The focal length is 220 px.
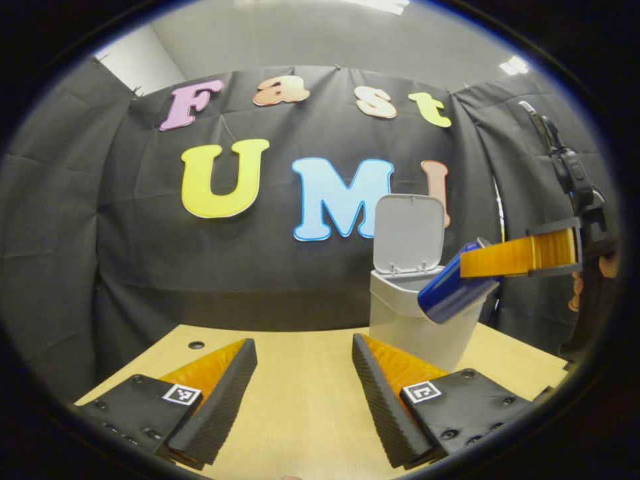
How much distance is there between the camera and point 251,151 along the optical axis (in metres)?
0.700

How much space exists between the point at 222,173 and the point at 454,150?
104.7 cm

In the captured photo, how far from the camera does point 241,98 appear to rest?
0.693m

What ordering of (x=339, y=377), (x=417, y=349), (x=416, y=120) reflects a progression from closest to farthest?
(x=417, y=349)
(x=339, y=377)
(x=416, y=120)

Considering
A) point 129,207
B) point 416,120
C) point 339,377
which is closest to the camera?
point 339,377

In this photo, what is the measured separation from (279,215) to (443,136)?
0.899 meters

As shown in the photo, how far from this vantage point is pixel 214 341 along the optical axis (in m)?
0.592

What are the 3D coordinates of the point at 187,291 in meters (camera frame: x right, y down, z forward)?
(-0.497, 0.220, 0.674)

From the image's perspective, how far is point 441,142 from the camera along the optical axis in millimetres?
803

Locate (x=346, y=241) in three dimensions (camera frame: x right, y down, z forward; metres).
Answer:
(0.094, 0.004, 0.758)

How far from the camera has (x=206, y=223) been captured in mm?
682

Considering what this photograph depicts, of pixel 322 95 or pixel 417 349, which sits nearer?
pixel 417 349

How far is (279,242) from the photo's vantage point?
729 millimetres

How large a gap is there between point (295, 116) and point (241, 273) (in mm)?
726

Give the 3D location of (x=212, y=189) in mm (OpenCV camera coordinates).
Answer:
(-384, -212, 684)

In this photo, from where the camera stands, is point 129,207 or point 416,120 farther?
point 416,120

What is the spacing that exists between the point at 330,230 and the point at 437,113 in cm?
89.4

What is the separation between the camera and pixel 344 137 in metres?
0.760

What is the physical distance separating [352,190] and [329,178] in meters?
0.097

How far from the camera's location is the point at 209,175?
671mm

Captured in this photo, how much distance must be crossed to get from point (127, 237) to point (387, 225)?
0.966 meters

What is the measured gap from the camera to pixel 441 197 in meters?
0.802

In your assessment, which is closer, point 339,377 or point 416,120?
point 339,377
